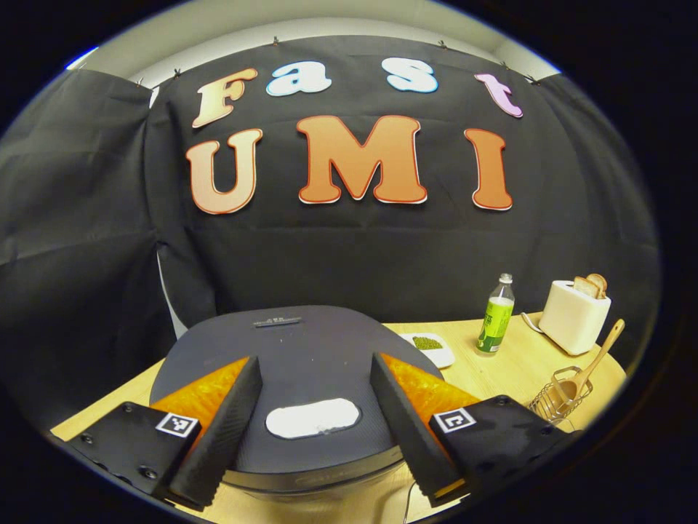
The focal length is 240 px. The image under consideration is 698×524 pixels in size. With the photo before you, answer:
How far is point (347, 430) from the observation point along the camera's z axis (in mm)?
96

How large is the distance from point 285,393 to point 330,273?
0.581m

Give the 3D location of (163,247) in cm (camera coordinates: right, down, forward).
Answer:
(-78.1, -7.9, 76.2)

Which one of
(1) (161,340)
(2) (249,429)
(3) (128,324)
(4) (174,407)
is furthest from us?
(1) (161,340)

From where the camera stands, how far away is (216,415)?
0.066 metres

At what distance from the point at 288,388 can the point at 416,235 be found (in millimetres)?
600

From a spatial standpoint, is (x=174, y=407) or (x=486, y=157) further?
(x=486, y=157)

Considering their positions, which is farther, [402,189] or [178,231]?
[178,231]

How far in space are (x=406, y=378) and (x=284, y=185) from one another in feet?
2.191

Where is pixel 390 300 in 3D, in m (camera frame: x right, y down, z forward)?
(0.132, 0.135, 0.704)

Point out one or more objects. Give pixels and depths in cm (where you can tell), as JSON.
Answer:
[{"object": "dark rice cooker", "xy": [308, 342], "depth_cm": 19.9}, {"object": "spoon", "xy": [599, 356]}, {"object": "white lid button", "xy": [313, 419], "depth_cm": 10.4}]

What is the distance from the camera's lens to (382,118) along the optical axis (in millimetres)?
576

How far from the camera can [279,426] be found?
95mm

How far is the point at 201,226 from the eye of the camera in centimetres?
73.9

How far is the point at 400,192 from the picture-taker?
62.5cm

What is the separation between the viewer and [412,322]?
71.4 centimetres

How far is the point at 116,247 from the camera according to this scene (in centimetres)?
52.2

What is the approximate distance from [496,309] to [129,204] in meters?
1.243
